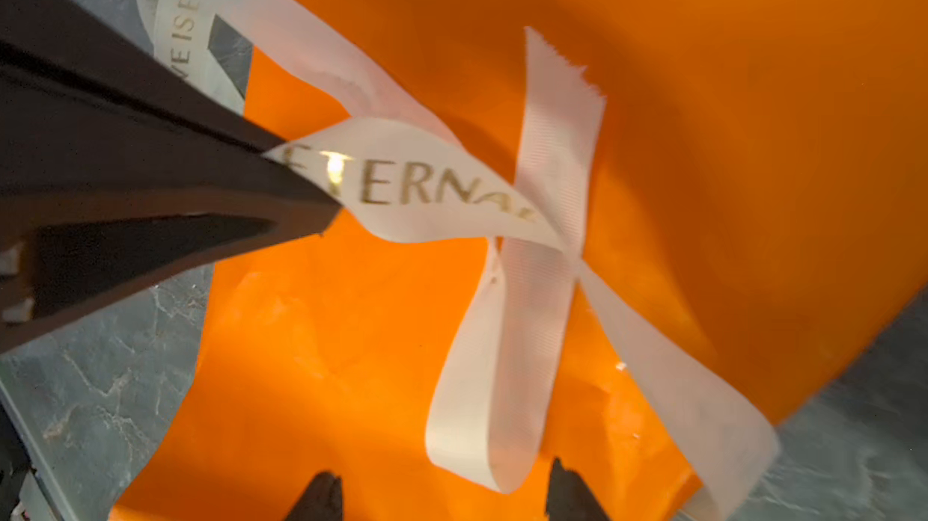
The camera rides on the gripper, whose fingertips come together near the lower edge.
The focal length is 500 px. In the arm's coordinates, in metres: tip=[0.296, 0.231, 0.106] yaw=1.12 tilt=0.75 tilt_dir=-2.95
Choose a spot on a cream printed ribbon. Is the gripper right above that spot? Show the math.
Cream printed ribbon: pixel (388, 162)
Where the gripper would land: (546, 411)
Gap right in the image ≈ -0.011 m
Gap up in the image ≈ 0.061 m
Image right, in the arm's axes = (cos(yaw), sin(yaw)) = (cos(1.12), sin(1.12)) = (0.436, 0.900)
Image up, in the arm's axes = (-sin(yaw), cos(yaw)) = (-0.900, 0.436)
Move = gap right × image right + gap up × image up = -0.011 × (0.436, 0.900) + 0.061 × (-0.900, 0.436) = (-0.060, 0.017) m
Goal = tip + move = (0.296, 0.231) + (-0.060, 0.017) = (0.236, 0.248) m
Distance to move = √((-0.060)² + 0.017²) = 0.062 m
Lined up (within 0.02 m)? 0.062 ≥ 0.02, so no
